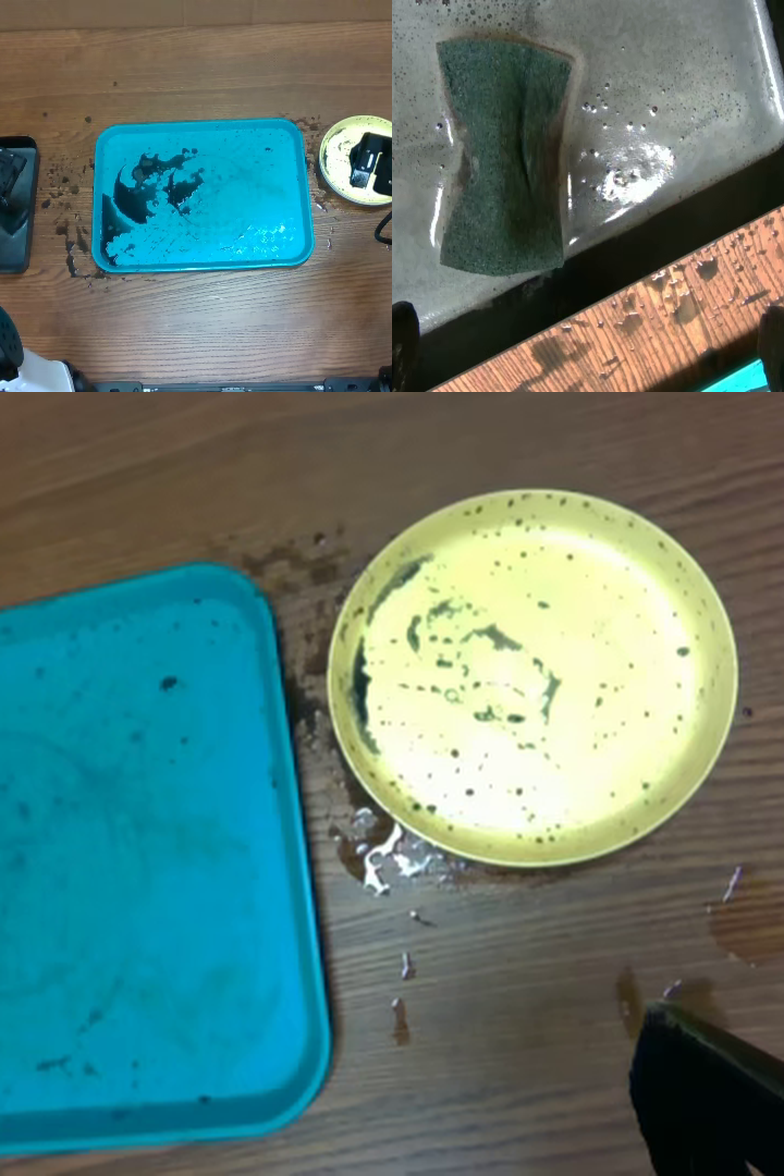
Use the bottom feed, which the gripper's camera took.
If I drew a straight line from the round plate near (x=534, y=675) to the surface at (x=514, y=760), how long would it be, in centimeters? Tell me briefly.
I'd say 4.3 centimetres.
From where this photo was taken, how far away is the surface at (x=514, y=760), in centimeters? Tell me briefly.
Depth: 35.2 centimetres.
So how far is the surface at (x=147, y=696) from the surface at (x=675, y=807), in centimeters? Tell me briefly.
Roughly 27.7 centimetres.
